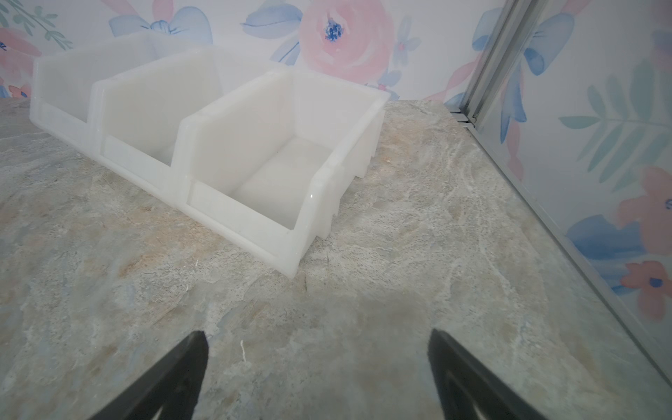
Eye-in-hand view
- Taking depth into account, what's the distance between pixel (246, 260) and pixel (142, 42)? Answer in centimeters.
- The distance separating pixel (246, 260) and pixel (142, 42) is roughly 35.0 centimeters.
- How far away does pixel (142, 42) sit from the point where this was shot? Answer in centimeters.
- From the lens, pixel (142, 42) is about 33.4 centimeters away.
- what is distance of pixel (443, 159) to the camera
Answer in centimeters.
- The depth of pixel (443, 159) is 29.5 centimeters.
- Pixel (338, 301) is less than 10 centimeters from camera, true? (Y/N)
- N
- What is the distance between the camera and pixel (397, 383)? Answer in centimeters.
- The camera sees pixel (397, 383) at a depth of 14.9 centimeters.
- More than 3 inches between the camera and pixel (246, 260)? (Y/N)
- Y
